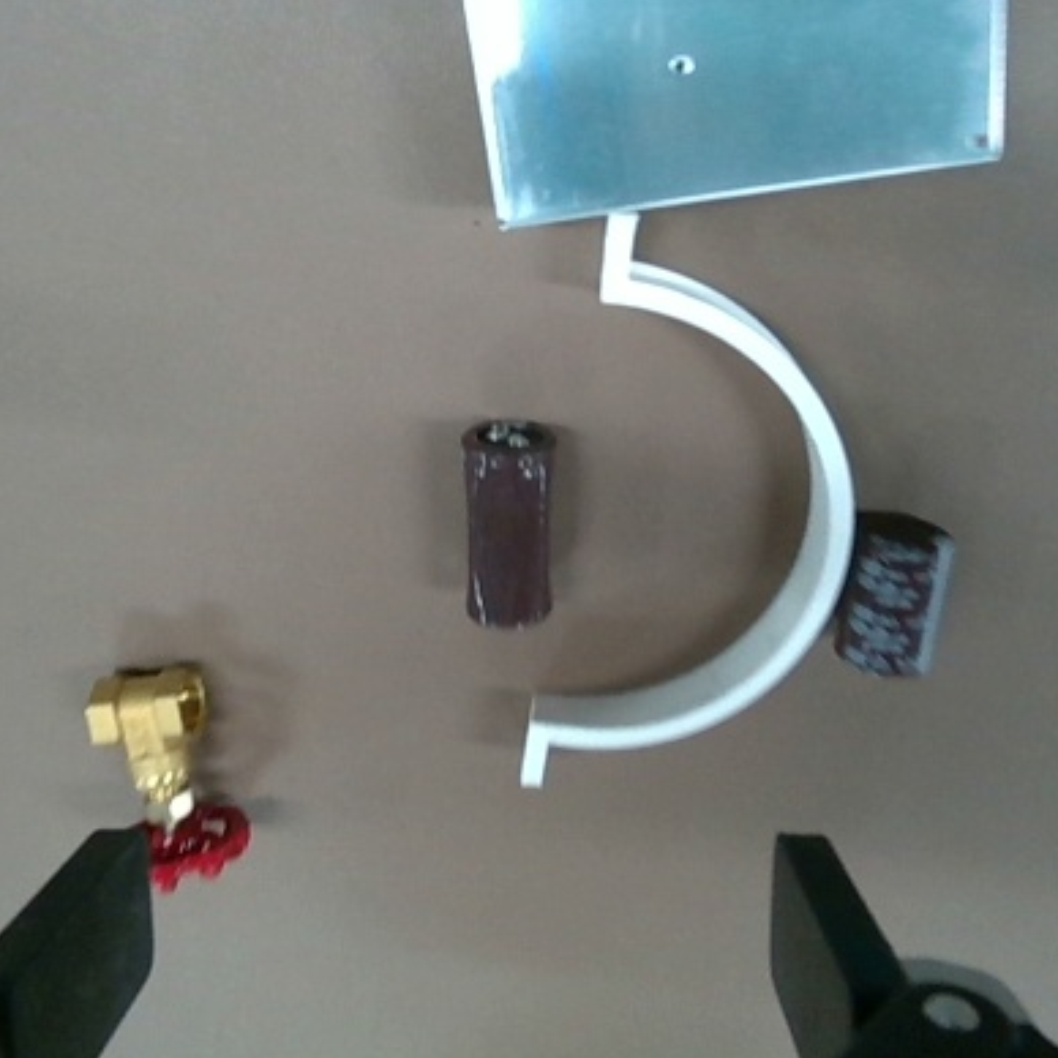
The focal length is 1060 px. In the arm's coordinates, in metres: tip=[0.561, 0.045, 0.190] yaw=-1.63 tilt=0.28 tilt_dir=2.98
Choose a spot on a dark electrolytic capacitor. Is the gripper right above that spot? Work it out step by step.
Dark electrolytic capacitor: pixel (508, 454)
Going straight down, the gripper lands at: (507, 495)
Gap right in the image ~ 0.000 m
Gap up in the image ~ 0.013 m
Image right, in the arm's axes = (cos(yaw), sin(yaw)) = (cos(-1.63), sin(-1.63)) = (-0.059, -0.998)
Image up, in the arm's axes = (-sin(yaw), cos(yaw)) = (0.998, -0.059)
Move = gap right * image right + gap up * image up = 0.000 * (-0.059, -0.998) + 0.013 * (0.998, -0.059) = (0.013, -0.001) m
Goal = tip + move = (0.561, 0.045) + (0.013, -0.001) = (0.574, 0.044) m
Length of the move = sqrt(0.013**2 + (-0.001)**2) = 0.013 m
Lined up (within 0.02 m)? 0.013 < 0.02, so yes
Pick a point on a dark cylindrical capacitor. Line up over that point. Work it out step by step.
Dark cylindrical capacitor: pixel (903, 554)
Going straight down, the gripper lands at: (507, 495)
Gap right in the image ~ 0.121 m
Gap up in the image ~ -0.021 m
Image right, in the arm's axes = (cos(yaw), sin(yaw)) = (cos(-1.63), sin(-1.63)) = (-0.059, -0.998)
Image up, in the arm's axes = (-sin(yaw), cos(yaw)) = (0.998, -0.059)
Move = gap right * image right + gap up * image up = 0.121 * (-0.059, -0.998) + (-0.021) * (0.998, -0.059) = (-0.028, -0.120) m
Goal = tip + move = (0.561, 0.045) + (-0.028, -0.120) = (0.533, -0.075) m
Length of the move = sqrt((-0.028)**2 + (-0.120)**2) = 0.123 m
Lined up before the move (within 0.02 m)? 0.123 >= 0.02, so no
